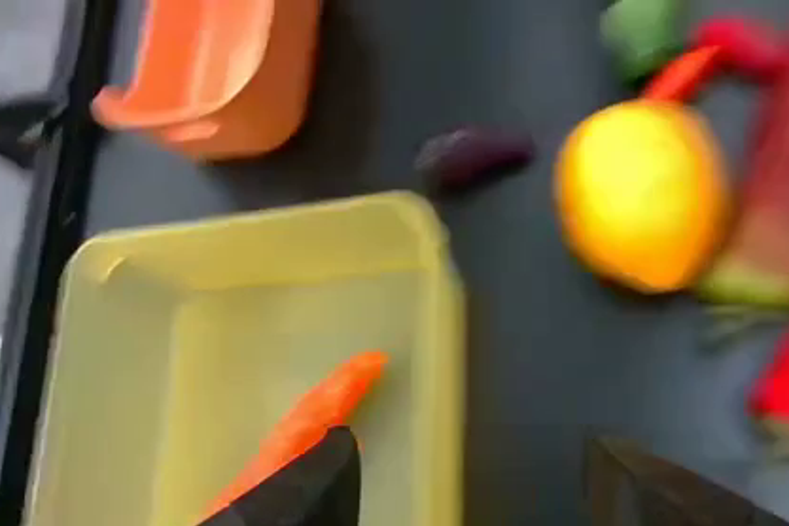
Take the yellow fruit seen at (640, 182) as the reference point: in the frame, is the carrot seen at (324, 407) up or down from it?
down
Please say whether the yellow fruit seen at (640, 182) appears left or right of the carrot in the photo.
right
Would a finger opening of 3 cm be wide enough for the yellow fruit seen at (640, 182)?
no
